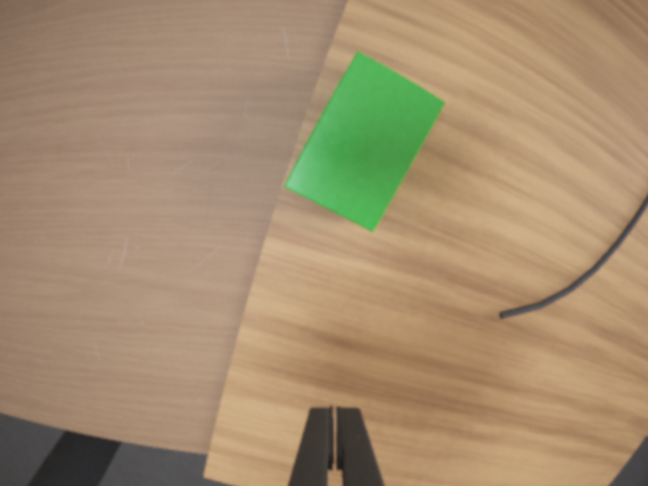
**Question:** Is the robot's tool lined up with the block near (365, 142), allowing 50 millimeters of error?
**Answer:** No.

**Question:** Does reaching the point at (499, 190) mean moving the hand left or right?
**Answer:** right

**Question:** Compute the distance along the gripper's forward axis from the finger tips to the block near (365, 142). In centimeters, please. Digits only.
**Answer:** 4.0

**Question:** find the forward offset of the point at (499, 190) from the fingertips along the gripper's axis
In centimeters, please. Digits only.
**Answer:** 7.4

